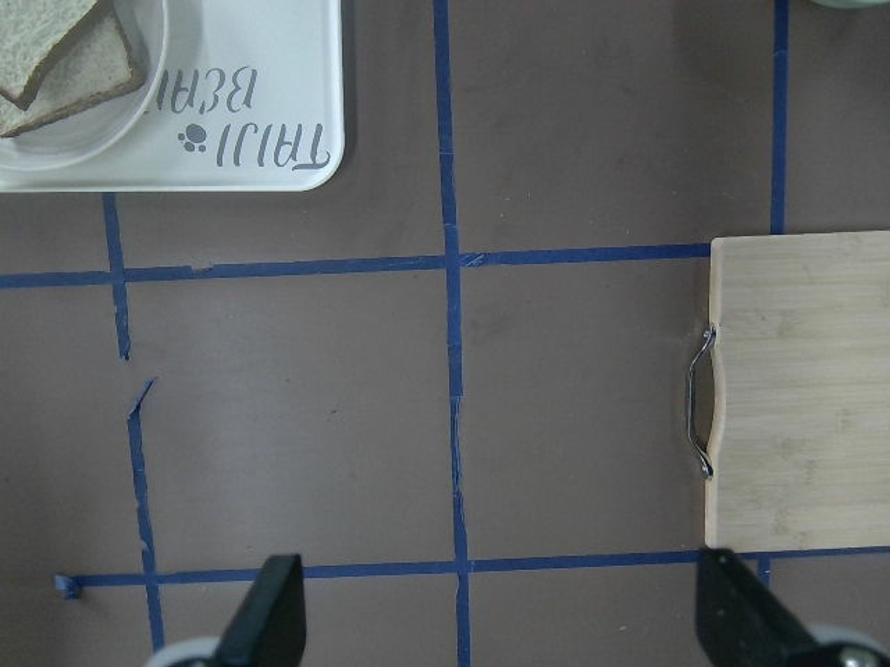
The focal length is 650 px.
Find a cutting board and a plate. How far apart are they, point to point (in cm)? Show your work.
Cutting board: at (798, 448), depth ≈ 47.8 cm
Plate: at (66, 142), depth ≈ 45.8 cm
Offset across the image ≈ 57.5 cm
Depth offset = 47.8 − 45.8 = 2.0 cm
Distance = √(offset across the image² + depth offset²) = √(57.5² + 2.0²) = 57.5 cm
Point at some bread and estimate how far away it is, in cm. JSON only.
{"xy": [100, 70], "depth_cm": 43.0}
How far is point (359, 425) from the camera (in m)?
0.488
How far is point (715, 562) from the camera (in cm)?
13.6
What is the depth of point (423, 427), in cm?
48.9
